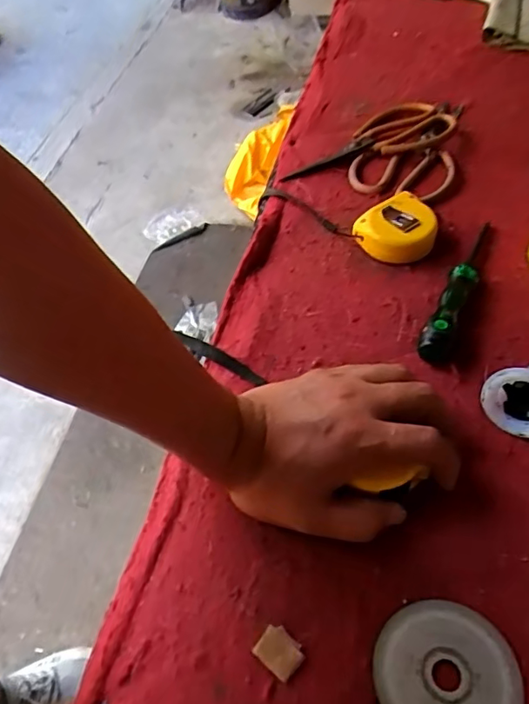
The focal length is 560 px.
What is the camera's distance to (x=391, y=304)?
49.1 centimetres

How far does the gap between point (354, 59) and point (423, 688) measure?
0.76 m

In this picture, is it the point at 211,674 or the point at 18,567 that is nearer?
the point at 211,674

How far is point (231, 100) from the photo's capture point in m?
2.25

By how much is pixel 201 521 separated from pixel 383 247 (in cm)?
29.3

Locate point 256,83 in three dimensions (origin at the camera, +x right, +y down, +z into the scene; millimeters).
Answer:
(-33, -1078, 2240)

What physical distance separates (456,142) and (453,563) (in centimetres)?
47.3

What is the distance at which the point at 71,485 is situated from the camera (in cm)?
131.5

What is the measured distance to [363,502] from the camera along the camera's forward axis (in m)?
0.35

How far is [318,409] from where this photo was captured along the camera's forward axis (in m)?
0.36

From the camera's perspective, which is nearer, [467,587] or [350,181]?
[467,587]

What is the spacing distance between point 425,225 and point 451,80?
29.8cm

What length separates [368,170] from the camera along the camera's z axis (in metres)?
0.62

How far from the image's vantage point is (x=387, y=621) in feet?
1.09

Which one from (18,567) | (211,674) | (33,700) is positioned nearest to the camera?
(211,674)

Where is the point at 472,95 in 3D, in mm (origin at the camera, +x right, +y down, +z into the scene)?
(261, -323, 704)

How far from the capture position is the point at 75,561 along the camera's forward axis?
1.21m

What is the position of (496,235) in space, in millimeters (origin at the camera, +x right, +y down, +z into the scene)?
(220, -110, 532)

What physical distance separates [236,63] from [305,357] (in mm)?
2309

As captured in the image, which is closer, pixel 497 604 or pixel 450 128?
pixel 497 604

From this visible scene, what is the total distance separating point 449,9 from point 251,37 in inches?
71.03

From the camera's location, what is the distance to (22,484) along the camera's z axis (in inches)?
52.41

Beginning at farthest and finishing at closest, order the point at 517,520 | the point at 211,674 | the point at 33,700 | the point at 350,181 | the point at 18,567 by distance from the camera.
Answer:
the point at 18,567 > the point at 33,700 > the point at 350,181 > the point at 517,520 > the point at 211,674
